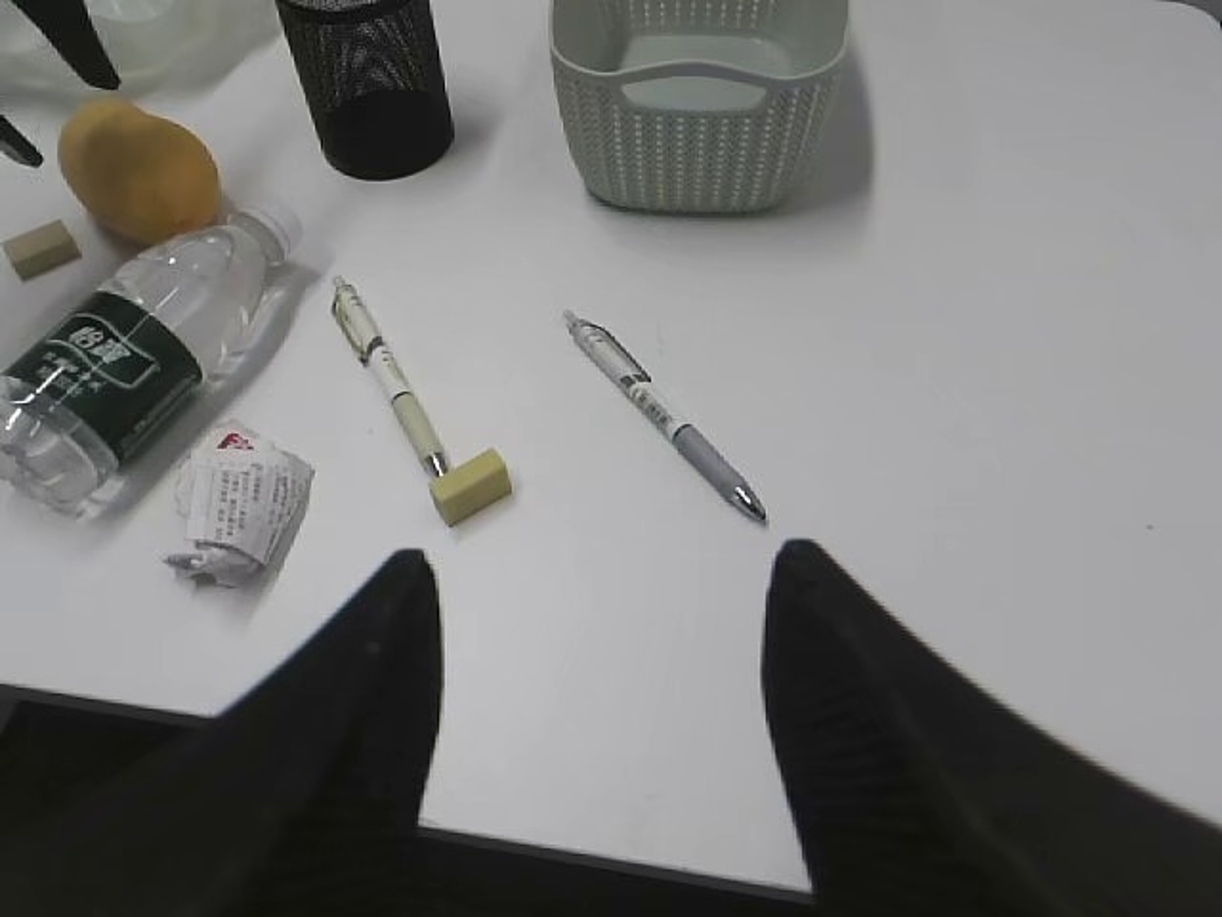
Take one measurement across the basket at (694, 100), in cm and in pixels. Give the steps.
True size ≈ 13.0 cm
Edge pixels: (560, 106), (829, 106)
Size in pixels = 829 - 560 = 269 px
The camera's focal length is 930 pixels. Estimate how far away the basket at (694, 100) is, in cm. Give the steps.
Depth = focal length * true size / size in pixels = 930 * 13.0 / 269 = 44.9 cm
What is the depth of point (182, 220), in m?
0.473
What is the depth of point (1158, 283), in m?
0.465
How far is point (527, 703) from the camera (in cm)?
34.6
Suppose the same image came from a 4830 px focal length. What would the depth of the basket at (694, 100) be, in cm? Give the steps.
Depth = focal length * true size / size in pixels = 4830 * 13.0 / 269 = 233.4 cm
